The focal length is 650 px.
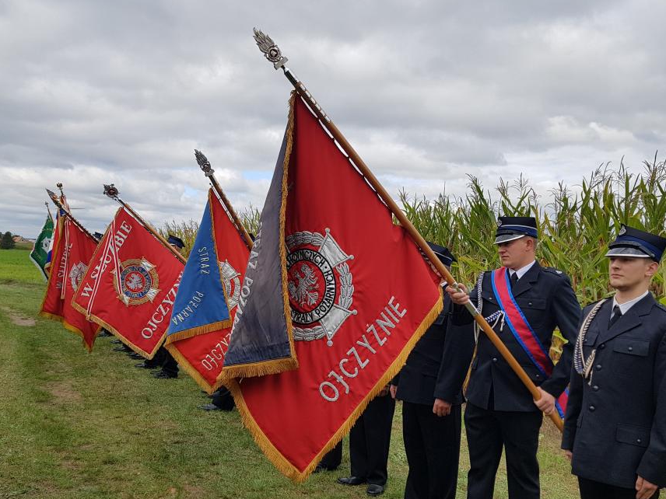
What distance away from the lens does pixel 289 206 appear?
11.8ft

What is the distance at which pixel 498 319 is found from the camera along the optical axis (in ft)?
12.2

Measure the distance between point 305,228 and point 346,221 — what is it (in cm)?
23

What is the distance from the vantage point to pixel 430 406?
14.3 ft

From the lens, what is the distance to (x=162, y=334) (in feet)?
26.0

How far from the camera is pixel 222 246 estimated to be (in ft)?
21.7

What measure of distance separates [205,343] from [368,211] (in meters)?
3.32

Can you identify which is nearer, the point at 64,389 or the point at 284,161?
the point at 284,161

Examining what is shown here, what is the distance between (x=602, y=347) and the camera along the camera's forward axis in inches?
112

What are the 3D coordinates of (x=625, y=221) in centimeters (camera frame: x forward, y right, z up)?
(556, 250, 24)

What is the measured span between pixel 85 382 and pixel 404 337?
22.0ft

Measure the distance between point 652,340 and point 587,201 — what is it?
4135mm

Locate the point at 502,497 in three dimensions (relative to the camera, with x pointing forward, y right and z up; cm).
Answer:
(500, 132, -193)

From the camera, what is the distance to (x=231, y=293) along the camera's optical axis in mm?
6442

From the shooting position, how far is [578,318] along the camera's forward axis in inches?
140

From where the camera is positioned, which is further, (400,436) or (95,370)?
(95,370)

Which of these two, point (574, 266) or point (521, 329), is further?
point (574, 266)

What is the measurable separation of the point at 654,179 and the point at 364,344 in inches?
141

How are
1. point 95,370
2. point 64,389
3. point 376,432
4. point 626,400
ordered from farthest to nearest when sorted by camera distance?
point 95,370, point 64,389, point 376,432, point 626,400

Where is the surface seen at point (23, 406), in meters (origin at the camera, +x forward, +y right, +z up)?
(7.08, -3.44, -1.74)

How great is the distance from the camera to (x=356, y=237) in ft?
11.5

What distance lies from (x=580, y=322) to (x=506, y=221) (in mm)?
682

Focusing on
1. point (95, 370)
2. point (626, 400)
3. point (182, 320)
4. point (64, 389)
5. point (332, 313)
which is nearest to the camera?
point (626, 400)
